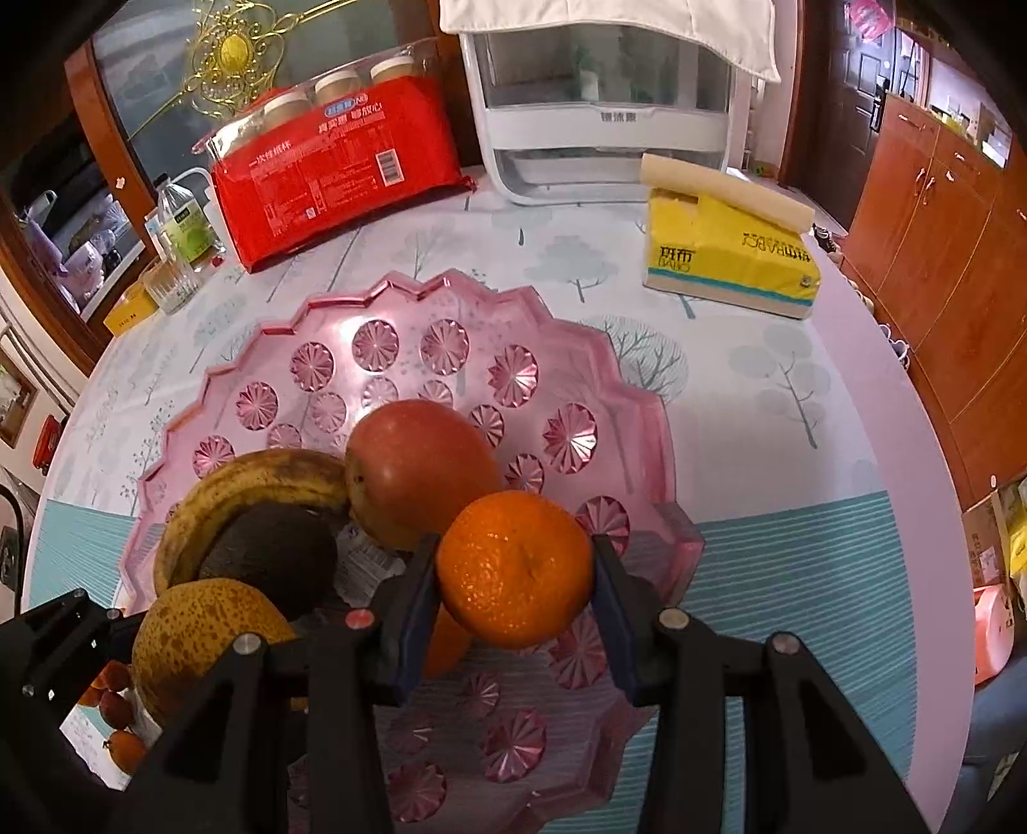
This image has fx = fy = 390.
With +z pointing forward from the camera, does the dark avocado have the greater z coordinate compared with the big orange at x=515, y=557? Yes
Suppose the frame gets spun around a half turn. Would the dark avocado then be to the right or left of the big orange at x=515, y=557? Right
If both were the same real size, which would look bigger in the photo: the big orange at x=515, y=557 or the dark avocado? The big orange
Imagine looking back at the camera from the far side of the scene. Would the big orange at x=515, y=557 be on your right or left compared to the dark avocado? Left
